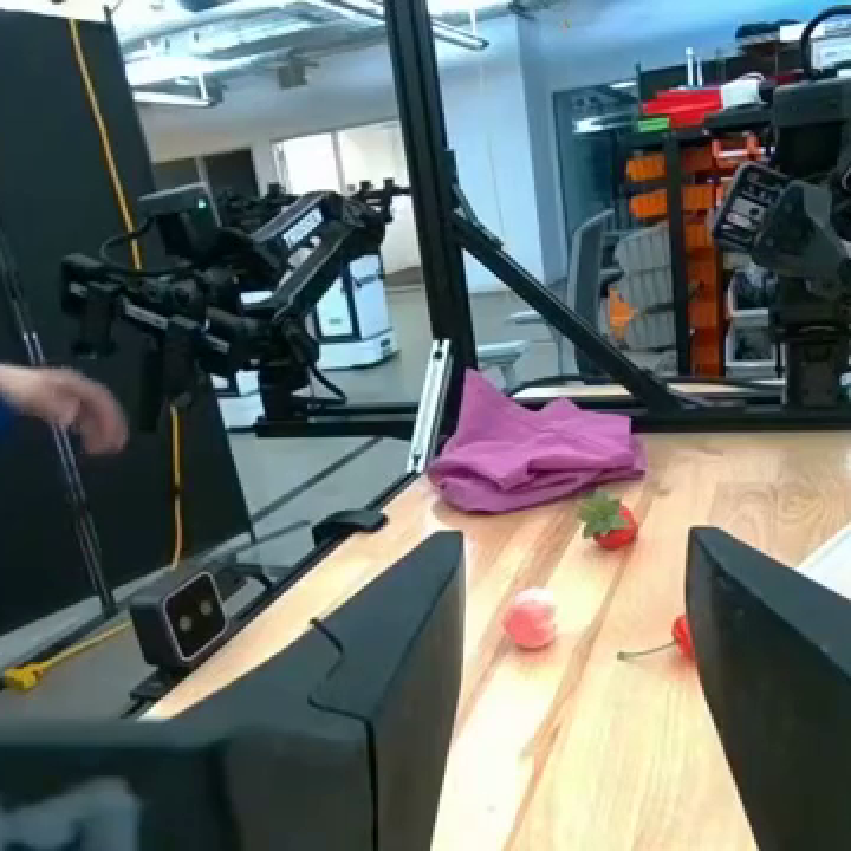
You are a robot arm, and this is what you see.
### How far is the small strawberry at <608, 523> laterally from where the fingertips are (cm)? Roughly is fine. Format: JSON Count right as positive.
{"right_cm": 6}

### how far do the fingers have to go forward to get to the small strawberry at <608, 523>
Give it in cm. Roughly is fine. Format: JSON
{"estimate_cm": 39}

